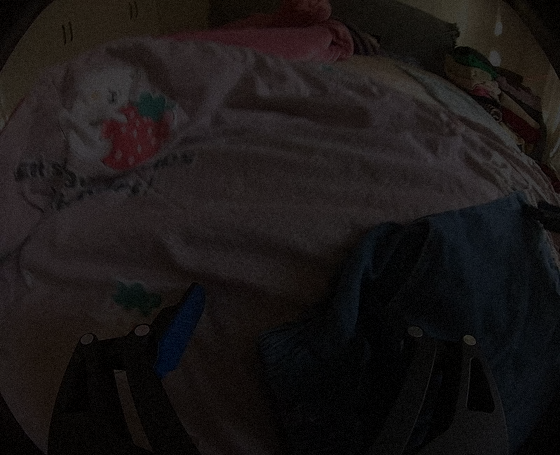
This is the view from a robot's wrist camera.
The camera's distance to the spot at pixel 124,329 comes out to 96 mm.
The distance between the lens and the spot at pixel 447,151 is 191 mm.
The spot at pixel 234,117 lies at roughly 202 mm from the camera.
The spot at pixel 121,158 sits 148 mm from the camera.
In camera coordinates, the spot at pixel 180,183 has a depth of 153 mm.
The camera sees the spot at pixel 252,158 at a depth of 165 mm.
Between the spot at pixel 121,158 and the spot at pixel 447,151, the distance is 356 mm.
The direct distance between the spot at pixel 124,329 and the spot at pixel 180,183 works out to 114 mm.
